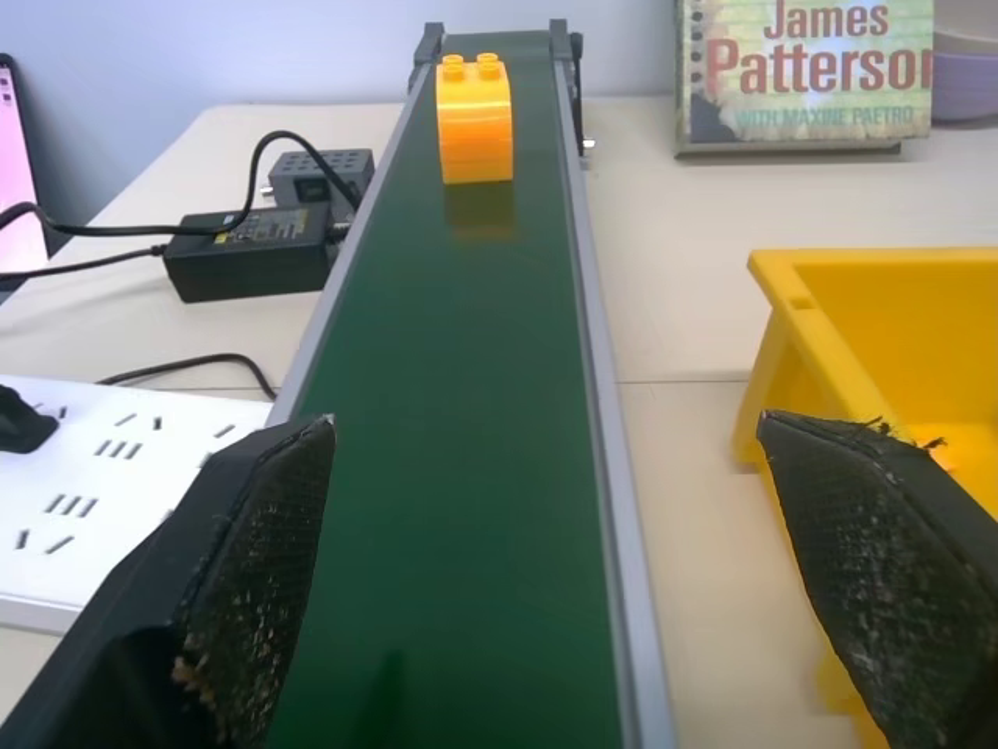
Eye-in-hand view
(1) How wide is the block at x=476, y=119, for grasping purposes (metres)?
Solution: 0.032 m.
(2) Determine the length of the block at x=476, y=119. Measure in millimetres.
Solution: 55 mm.
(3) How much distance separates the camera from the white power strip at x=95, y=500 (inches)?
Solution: 8.1 in.
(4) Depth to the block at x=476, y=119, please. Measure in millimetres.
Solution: 263 mm.
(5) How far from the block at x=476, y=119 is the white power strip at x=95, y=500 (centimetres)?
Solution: 20.7 cm.
